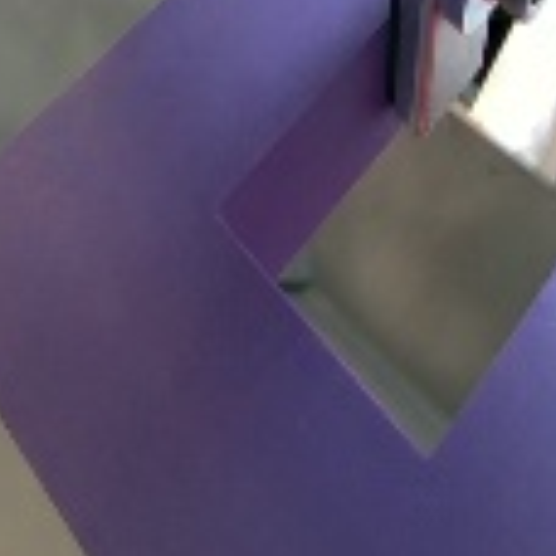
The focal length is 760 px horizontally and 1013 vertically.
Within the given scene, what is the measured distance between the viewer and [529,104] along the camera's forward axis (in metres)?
0.601

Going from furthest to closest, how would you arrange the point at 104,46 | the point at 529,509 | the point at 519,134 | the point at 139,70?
the point at 519,134 → the point at 104,46 → the point at 139,70 → the point at 529,509

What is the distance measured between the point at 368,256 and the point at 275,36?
16.02 inches

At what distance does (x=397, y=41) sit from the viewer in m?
0.182

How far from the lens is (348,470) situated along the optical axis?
143mm

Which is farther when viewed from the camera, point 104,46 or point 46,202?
point 104,46

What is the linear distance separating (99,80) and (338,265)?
0.419m

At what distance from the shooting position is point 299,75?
0.176 metres

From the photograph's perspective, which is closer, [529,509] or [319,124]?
[529,509]

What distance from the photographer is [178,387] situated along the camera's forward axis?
0.498ft

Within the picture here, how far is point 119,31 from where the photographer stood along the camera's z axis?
44.8 cm

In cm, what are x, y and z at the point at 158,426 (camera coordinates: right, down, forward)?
(-2.3, 2.1, 14.9)

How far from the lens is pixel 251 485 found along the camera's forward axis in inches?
5.66

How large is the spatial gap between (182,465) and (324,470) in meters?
0.026

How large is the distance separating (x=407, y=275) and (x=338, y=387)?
42.7 centimetres

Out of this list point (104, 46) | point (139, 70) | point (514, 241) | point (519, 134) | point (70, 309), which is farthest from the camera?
point (519, 134)

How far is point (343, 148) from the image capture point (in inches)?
7.66

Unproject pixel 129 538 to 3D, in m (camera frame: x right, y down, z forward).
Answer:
(-0.027, 0.035, 0.142)

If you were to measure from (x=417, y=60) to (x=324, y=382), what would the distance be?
0.067 metres

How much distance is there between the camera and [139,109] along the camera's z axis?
177 mm

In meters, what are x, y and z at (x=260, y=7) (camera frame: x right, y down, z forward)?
(-0.004, -0.050, 0.185)

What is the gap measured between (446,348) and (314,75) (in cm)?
39.6

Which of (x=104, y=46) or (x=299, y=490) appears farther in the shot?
(x=104, y=46)
